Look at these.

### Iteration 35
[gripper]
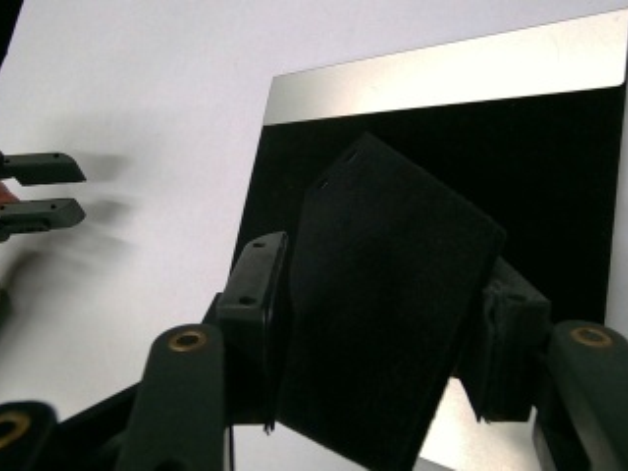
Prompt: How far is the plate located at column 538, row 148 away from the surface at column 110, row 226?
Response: About 11 inches.

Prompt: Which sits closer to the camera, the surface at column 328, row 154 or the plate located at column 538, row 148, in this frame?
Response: Pretty sure it's the plate located at column 538, row 148.

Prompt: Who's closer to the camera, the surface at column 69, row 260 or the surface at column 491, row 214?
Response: The surface at column 491, row 214 is the nearer one.


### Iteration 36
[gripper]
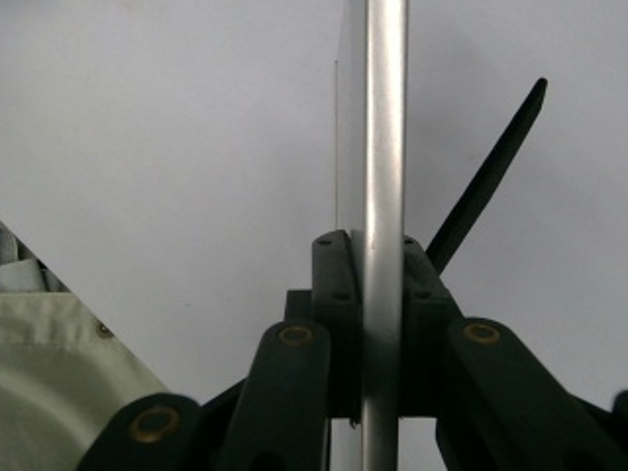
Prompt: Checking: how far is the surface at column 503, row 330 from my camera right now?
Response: Its depth is about 3 inches.

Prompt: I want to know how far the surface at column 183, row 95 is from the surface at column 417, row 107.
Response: Straight line: 6 inches.

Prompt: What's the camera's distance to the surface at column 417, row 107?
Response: It's about 10 inches away.

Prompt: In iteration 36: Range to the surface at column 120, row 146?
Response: Somewhere near 11 inches.

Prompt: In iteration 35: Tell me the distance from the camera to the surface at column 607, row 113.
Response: The surface at column 607, row 113 sits about 5 inches away.


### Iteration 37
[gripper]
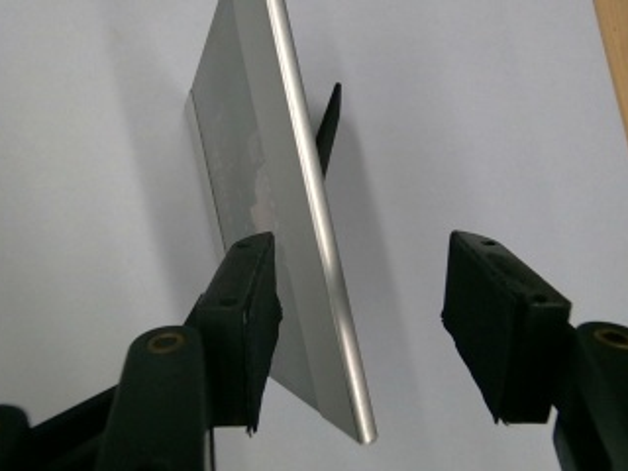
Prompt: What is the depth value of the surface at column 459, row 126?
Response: Maybe 11 inches.

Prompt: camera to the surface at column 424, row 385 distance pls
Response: Approximately 11 inches.

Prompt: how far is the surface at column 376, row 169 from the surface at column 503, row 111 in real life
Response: That's roughly 4 inches.

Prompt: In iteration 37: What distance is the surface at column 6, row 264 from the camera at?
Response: Close to 10 inches.

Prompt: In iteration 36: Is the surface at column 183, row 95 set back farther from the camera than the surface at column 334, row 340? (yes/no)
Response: Yes.

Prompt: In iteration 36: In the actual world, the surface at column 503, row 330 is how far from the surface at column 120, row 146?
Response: Close to 11 inches.

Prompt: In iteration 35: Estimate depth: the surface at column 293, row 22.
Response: Roughly 9 inches from the viewpoint.

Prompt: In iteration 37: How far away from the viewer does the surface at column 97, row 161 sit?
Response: The surface at column 97, row 161 sits about 10 inches away.

